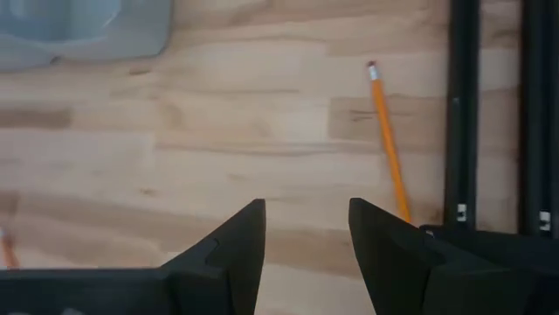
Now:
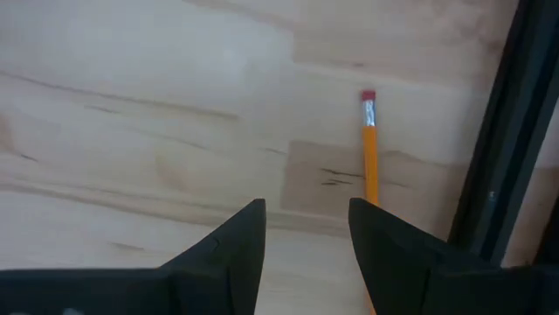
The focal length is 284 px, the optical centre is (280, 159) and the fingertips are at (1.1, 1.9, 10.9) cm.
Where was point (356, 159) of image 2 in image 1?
[371, 103]
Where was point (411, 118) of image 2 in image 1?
[401, 73]
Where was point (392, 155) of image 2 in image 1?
[394, 96]
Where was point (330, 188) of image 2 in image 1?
[359, 122]
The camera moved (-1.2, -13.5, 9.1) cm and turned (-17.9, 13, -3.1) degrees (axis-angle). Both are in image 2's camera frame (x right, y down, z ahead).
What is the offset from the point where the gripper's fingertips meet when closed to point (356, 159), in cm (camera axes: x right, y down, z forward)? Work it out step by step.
Match in image 1: (371, 103)
Lens distortion: small
Without the rotation = (371, 103) rotated by (17.9, -13, 3.1) degrees = (315, 10)
Disparity in y = 10 - 159 = -149 px
Pixels from centre = 10 - 159 = -149 px
Depth = (focal length * move down - pixels from centre * move ahead) / disparity = (284 * (-13.5) - (-149) * 9.1) / (-149) = (-3834 - (-1355.9)) / (-149) = -2478.1 / (-149) = 16.6 cm
Right of the camera = (x - centre x) * depth / focal length = (356 - 280) * 16.6 / 284 = 4.4 cm
Down from the camera = (y - centre y) * depth / focal length = (159 - 159) * 16.6 / 284 = 0.0 cm
Offset = (right, down, depth) - fingertips = (4.4, 0.0, 16.6) - (1.1, 1.9, 10.9) = (3.3, -1.9, 5.7) cm
Would the fingertips close on that exact spot? no
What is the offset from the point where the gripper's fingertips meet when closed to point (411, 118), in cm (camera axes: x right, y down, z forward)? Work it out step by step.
Match in image 1: (401, 73)
Lens distortion: small
Without the rotation = (401, 73) rotated by (17.9, -13, 3.1) degrees = (349, -21)
Disparity in y = -21 - 118 = -139 px
Pixels from centre = -21 - 159 = -180 px
Depth = (focal length * move down - pixels from centre * move ahead) / disparity = (284 * (-13.5) - (-180) * 9.1) / (-139) = (-3834 - (-1638)) / (-139) = -2196 / (-139) = 15.8 cm
Right of the camera = (x - centre x) * depth / focal length = (411 - 280) * 15.8 / 284 = 7.3 cm
Down from the camera = (y - centre y) * depth / focal length = (118 - 159) * 15.8 / 284 = -2.3 cm
Offset = (right, down, depth) - fingertips = (7.3, -2.3, 15.8) - (1.1, 1.9, 10.9) = (6.2, -4.2, 4.9) cm
Would the fingertips close on that exact spot? no
